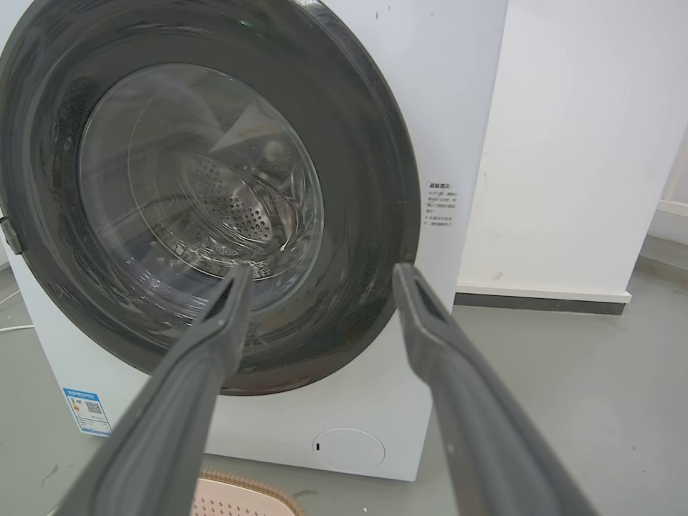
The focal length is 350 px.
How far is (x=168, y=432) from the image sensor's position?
0.071 meters

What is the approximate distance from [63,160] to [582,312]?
4.083 feet

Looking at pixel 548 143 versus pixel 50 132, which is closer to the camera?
pixel 50 132

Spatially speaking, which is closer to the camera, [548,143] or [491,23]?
[491,23]

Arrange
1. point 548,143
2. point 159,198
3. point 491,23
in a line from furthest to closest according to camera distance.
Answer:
point 548,143 > point 159,198 > point 491,23

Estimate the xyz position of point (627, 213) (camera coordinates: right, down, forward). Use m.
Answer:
(0.708, -0.110, 0.919)

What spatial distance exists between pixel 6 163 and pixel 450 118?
0.495 m

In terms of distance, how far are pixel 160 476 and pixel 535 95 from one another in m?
0.983

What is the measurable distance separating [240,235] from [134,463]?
42.9 cm

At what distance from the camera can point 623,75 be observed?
0.786 metres

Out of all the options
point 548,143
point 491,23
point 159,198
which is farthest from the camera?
point 548,143

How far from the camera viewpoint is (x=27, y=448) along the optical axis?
0.621m

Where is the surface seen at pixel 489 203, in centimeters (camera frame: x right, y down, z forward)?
(37.5, -14.2, 94.6)

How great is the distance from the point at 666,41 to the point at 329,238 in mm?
893

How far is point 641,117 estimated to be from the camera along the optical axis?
81.8cm

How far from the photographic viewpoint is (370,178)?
339mm

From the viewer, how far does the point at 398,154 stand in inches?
12.67

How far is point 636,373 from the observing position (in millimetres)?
846

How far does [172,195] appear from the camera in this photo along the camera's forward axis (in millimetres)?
455

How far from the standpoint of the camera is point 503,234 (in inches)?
38.57

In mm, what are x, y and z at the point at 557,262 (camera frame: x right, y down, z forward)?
(579, 13, 998)

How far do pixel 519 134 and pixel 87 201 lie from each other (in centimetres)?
89.1
